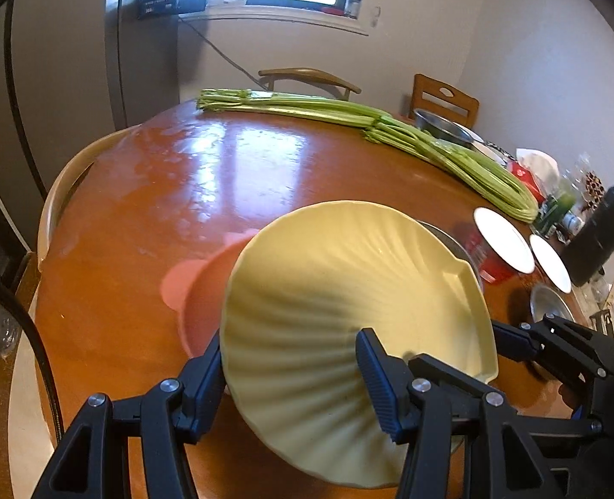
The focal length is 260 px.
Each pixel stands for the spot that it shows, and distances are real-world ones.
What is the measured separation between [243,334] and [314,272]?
5.4 centimetres

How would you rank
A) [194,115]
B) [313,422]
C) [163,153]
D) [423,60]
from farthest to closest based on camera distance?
[423,60]
[194,115]
[163,153]
[313,422]

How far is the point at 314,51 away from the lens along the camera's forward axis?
1.041 m

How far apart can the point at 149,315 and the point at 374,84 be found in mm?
1471

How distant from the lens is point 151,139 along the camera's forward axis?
0.369 m

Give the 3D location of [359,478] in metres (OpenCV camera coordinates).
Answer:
(0.023, 0.095, 0.078)

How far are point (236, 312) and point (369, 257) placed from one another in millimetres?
87

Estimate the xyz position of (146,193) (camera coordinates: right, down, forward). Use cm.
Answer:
(-19.6, -7.2, 27.6)

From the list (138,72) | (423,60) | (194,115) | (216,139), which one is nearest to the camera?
(216,139)

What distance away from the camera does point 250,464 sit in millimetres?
126

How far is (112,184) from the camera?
27.8 centimetres

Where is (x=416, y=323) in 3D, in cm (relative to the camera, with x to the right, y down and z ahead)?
(6.4, 4.2, 14.0)

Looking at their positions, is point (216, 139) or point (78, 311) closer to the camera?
point (78, 311)

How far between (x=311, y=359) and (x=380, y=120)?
519mm

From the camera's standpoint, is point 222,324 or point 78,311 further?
point 78,311

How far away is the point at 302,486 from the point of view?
0.398 feet

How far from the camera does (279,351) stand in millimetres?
114

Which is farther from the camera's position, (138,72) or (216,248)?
(138,72)

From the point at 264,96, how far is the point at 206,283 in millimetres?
442

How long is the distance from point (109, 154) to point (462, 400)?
507 mm

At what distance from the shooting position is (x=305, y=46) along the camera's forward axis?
101.6 cm

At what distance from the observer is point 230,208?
28.2cm

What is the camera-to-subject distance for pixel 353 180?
14.44 inches
